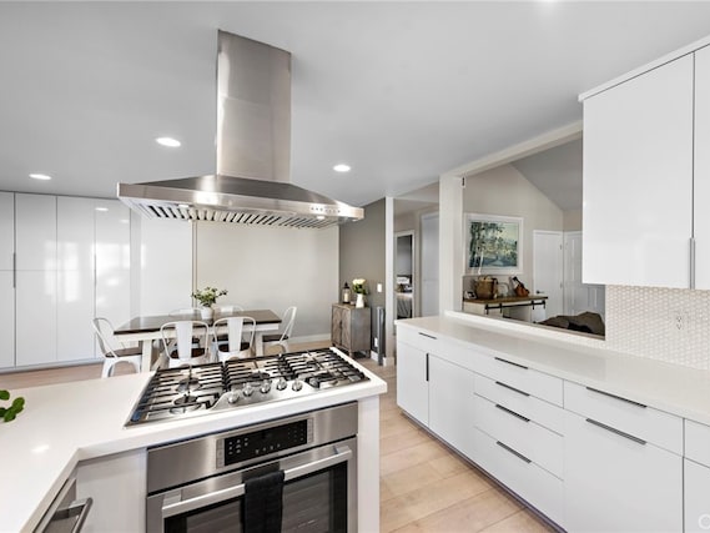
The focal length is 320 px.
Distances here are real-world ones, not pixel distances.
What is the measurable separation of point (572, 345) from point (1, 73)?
11.7ft

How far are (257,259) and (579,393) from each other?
491 cm

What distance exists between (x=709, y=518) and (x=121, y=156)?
4.26m

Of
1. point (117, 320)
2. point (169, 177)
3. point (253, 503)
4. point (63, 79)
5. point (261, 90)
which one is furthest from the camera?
point (117, 320)

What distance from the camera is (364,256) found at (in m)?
5.07

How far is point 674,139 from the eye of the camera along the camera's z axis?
1.36 m

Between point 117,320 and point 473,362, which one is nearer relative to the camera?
point 473,362

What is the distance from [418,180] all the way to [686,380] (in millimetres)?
2749

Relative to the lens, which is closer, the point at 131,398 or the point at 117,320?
the point at 131,398

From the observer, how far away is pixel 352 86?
171cm

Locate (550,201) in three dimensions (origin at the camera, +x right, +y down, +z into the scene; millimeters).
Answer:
(2849, -939, 4474)

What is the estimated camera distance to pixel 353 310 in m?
4.70

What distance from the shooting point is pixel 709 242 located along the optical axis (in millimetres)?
1265

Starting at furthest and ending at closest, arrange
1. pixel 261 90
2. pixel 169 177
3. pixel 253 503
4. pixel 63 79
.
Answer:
pixel 169 177
pixel 63 79
pixel 261 90
pixel 253 503

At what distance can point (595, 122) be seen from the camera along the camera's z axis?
65.8 inches

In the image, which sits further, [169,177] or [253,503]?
[169,177]

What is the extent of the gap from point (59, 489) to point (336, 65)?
1820 mm

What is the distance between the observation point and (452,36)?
131 cm

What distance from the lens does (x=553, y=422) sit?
1.60 m

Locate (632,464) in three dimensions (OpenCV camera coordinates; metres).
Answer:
(1.17, 0.83, 1.28)

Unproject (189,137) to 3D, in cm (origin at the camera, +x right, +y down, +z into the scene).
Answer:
(-126, -98, 247)

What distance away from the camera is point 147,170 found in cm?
332

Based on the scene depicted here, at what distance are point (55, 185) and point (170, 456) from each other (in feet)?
14.6
